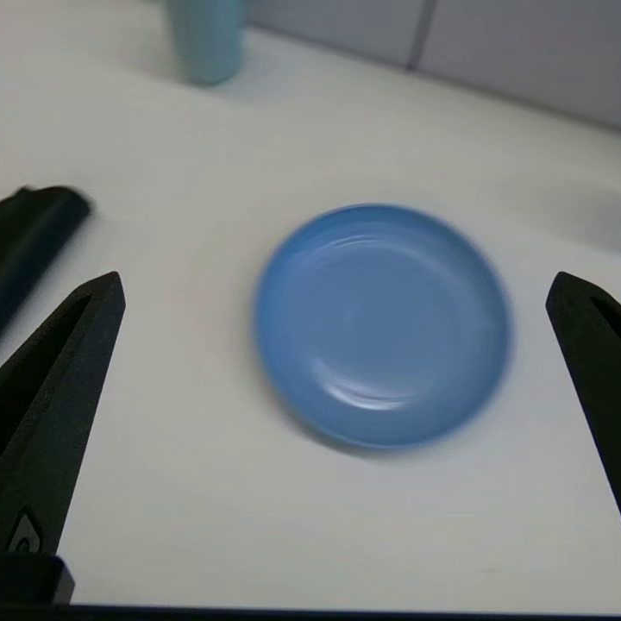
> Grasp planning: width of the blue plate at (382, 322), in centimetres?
20.5cm
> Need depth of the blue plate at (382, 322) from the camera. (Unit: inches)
18.1in
